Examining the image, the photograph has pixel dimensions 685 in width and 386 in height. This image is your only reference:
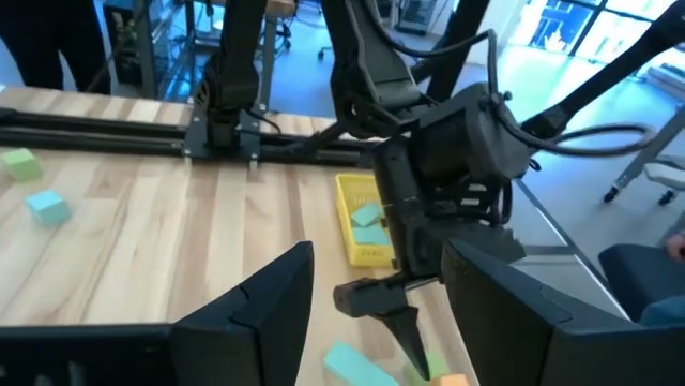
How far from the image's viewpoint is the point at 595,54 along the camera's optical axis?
4.243 m

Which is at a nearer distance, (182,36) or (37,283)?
(37,283)

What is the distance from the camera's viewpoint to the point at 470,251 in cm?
9.6

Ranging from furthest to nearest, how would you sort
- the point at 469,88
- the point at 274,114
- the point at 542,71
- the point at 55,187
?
the point at 542,71
the point at 274,114
the point at 55,187
the point at 469,88

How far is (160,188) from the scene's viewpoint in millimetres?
525

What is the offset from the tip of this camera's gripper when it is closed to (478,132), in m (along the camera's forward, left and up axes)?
(0.135, -0.084, 0.064)

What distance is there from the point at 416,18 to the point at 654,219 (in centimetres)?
347.2

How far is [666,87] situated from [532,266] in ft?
12.128

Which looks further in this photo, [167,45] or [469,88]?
[167,45]

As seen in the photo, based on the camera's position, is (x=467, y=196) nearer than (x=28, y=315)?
Yes

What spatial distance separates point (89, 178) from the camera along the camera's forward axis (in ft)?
1.668

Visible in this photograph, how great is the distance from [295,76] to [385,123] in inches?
116.50

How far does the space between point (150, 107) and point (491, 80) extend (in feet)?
2.131

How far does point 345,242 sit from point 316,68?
10.121ft

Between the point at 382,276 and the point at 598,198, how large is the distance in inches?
98.69

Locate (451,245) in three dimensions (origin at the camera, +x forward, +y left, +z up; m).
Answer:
(0.101, -0.031, -0.014)

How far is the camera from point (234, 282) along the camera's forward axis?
0.432 metres

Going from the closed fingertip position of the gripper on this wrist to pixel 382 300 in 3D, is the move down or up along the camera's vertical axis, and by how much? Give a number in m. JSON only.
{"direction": "down", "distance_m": 0.066}

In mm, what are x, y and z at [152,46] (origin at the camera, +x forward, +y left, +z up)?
(1646, 927, 718)

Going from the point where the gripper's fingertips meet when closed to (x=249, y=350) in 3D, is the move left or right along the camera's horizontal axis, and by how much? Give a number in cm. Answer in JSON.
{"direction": "left", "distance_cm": 2.6}

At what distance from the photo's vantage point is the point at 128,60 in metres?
2.118

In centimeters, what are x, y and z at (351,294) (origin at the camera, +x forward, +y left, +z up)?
(27.6, -0.5, -7.8)

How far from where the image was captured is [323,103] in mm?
2749

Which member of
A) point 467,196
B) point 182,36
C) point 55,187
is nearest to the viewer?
point 467,196

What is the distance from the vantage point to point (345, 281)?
471mm

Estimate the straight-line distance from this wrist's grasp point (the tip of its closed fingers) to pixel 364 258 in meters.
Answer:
0.372

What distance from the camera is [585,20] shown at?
13.238 feet
